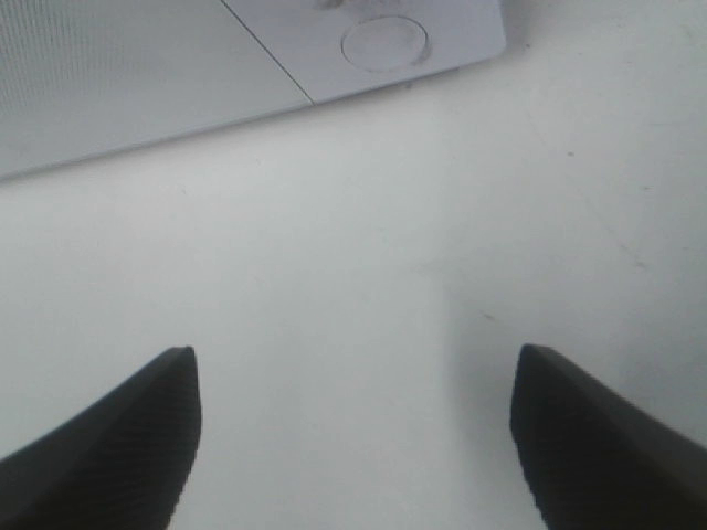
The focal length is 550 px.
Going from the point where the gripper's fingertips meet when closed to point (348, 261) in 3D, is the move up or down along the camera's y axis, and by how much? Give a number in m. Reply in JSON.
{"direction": "up", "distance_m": 0.023}

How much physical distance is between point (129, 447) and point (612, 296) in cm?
19.0

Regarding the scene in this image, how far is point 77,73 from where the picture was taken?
0.814 feet

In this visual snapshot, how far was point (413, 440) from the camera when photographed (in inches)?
9.06

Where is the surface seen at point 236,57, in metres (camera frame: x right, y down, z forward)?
(-0.050, -0.079, 0.238)

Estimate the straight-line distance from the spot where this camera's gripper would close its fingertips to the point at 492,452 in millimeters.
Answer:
123

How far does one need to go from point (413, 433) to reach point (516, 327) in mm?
61

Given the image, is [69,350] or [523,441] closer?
[523,441]

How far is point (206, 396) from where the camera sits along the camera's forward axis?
271mm

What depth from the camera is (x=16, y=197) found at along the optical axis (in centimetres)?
35.9

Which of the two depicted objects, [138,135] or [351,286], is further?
[138,135]

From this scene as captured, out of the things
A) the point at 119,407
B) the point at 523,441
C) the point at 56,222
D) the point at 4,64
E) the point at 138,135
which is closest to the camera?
the point at 119,407

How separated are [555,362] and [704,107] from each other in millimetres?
174

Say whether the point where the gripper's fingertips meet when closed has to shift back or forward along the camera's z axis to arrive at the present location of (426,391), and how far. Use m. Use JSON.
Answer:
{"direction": "forward", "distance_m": 0.113}

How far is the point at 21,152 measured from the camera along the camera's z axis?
321 mm

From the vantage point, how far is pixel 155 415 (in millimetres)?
96

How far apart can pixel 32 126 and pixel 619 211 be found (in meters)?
0.286

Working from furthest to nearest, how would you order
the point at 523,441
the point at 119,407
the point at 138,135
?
the point at 138,135, the point at 523,441, the point at 119,407

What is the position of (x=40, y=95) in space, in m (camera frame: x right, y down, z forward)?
(-0.148, -0.070, 0.263)

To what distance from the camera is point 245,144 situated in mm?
307

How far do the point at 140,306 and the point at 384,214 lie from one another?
0.144 m

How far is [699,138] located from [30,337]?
354 millimetres

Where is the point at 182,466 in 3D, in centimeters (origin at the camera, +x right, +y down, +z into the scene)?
(-3.4, 4.4, 11.0)

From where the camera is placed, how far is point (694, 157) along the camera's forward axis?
0.725 ft

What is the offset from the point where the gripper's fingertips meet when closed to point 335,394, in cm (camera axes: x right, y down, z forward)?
(-0.8, 3.7, 12.7)

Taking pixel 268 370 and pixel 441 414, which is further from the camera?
pixel 268 370

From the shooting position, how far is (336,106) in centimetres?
29.2
